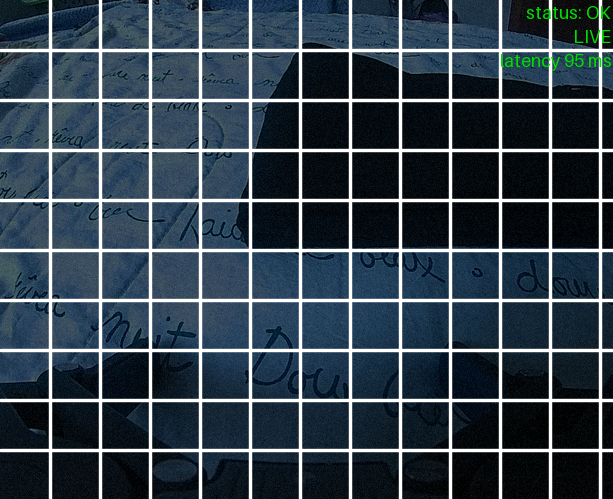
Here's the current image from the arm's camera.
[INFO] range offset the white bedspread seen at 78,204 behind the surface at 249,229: 3.4 cm
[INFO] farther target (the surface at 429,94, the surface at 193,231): The surface at 429,94
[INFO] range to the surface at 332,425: 12.7 cm
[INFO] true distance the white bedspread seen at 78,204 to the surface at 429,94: 23.4 cm
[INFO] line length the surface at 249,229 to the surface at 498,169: 12.8 cm
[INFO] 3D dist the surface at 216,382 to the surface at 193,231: 8.2 cm
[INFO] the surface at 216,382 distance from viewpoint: 13.8 cm
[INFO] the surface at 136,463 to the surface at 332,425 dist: 7.7 cm
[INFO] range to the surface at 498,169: 20.4 cm
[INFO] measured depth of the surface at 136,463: 6.1 cm
